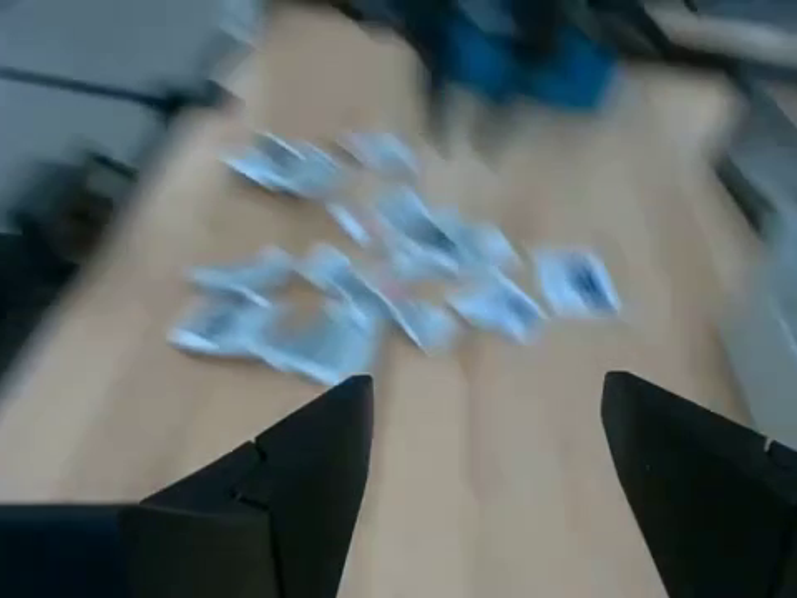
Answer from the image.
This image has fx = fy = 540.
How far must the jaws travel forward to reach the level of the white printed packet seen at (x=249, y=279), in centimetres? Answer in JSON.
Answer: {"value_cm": 20.9}
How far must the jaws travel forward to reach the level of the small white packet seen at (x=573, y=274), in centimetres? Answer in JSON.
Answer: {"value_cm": 26.5}
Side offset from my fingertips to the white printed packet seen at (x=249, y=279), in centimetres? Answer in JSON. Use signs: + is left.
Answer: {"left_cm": 12.2}
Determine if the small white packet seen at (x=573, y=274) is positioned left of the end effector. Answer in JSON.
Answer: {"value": false}
